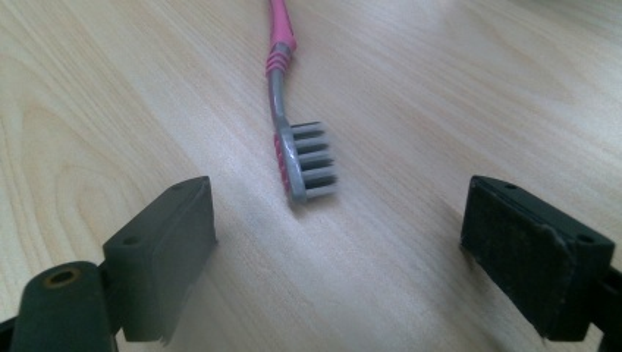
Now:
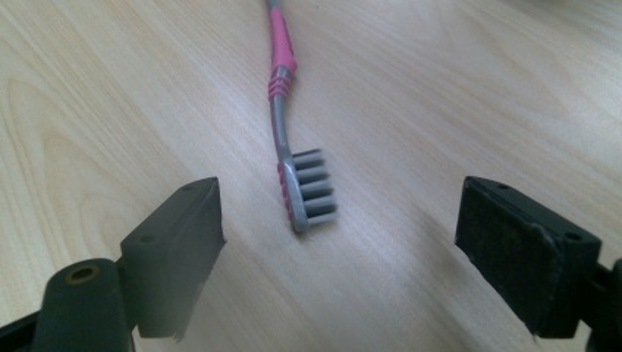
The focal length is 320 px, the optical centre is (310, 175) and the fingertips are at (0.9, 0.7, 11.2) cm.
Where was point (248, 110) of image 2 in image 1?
[244, 87]
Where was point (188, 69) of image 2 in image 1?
[184, 49]
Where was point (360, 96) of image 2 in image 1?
[360, 76]
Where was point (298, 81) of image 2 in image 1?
[297, 62]
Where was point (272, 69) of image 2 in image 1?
[271, 47]
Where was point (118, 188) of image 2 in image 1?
[100, 160]
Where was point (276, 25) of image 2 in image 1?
[276, 5]
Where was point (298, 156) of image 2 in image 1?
[296, 126]
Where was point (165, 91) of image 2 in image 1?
[158, 68]
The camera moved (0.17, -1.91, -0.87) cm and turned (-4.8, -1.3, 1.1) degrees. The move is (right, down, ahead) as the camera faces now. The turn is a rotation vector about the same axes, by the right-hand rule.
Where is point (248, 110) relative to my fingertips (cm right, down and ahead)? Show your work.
Match in image 1: (244, 87)
Lens distortion: small
Corrected for the turn = (244, 87) rotated by (4.8, 1.3, -1.1) degrees = (248, 59)
Parallax in y = 59 - 110 = -51 px
Pixels from centre = 59 - 175 = -116 px
Depth = (focal length * move down - pixels from centre * move ahead) / parallax = (320 * (-1.91) - (-116) * (-0.87)) / (-51) = (-611.2 - 100.92) / (-51) = -712.12 / (-51) = 14.0 cm
Right of the camera = (x - centre x) * depth / focal length = (248 - 310) * 14.0 / 320 = -2.7 cm
Down from the camera = (y - centre y) * depth / focal length = (110 - 175) * 14.0 / 320 = -2.8 cm
From the fingertips = (right, down, depth) - fingertips = (-2.7, -2.8, 14.0) - (0.9, 0.7, 11.2) = (-3.6, -3.5, 2.8) cm
If I closed now, would that point be between the fingertips? no
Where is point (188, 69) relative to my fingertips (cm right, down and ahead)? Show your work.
Match in image 1: (184, 49)
Lens distortion: small
Corrected for the turn = (184, 49) rotated by (4.8, 1.3, -1.1) degrees = (185, 21)
Parallax in y = 21 - 69 = -48 px
Pixels from centre = 21 - 175 = -154 px
Depth = (focal length * move down - pixels from centre * move ahead) / parallax = (320 * (-1.91) - (-154) * (-0.87)) / (-48) = (-611.2 - 133.98) / (-48) = -745.18 / (-48) = 15.5 cm
Right of the camera = (x - centre x) * depth / focal length = (188 - 310) * 15.5 / 320 = -5.9 cm
Down from the camera = (y - centre y) * depth / focal length = (69 - 175) * 15.5 / 320 = -5.1 cm
From the fingertips = (right, down, depth) - fingertips = (-5.9, -5.1, 15.5) - (0.9, 0.7, 11.2) = (-6.8, -5.8, 4.3) cm
If I closed now, would that point be between the fingertips? no
